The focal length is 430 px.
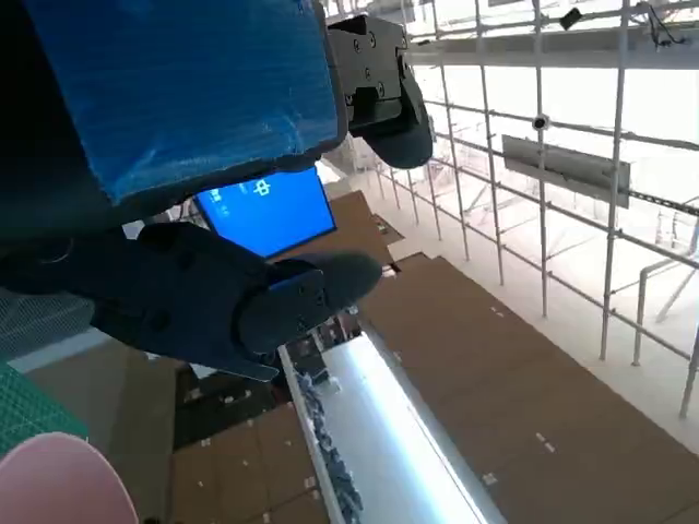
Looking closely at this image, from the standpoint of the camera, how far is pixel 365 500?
2.27 meters

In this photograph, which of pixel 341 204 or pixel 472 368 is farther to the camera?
pixel 341 204

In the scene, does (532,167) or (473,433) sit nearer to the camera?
(473,433)

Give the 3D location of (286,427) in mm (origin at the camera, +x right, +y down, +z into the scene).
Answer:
(-355, 940, 2469)

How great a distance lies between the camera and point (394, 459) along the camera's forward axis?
245.1cm

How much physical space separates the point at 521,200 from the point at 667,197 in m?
1.25

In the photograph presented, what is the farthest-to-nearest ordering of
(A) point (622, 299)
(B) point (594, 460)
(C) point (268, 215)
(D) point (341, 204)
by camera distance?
(D) point (341, 204) → (A) point (622, 299) → (B) point (594, 460) → (C) point (268, 215)

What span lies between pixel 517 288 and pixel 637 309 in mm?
977

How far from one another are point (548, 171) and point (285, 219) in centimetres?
243.7

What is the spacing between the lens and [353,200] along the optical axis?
13.863 ft

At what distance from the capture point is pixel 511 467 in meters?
2.09

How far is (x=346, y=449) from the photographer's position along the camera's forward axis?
255.1 cm

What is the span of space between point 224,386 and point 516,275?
2561mm

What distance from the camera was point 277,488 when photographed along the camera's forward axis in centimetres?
213.7

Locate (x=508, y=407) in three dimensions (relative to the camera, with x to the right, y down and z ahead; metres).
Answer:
(0.900, 0.803, 2.393)

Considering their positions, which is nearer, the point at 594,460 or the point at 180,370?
the point at 594,460

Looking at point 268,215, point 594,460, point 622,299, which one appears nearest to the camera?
point 268,215

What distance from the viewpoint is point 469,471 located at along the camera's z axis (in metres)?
2.15

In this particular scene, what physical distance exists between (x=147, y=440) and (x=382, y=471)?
129.2 cm

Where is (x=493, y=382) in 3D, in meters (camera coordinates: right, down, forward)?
(0.872, 0.710, 2.569)

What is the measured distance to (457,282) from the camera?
353.1cm

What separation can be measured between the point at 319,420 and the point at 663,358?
2.20m

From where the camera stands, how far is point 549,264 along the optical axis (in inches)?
137.01
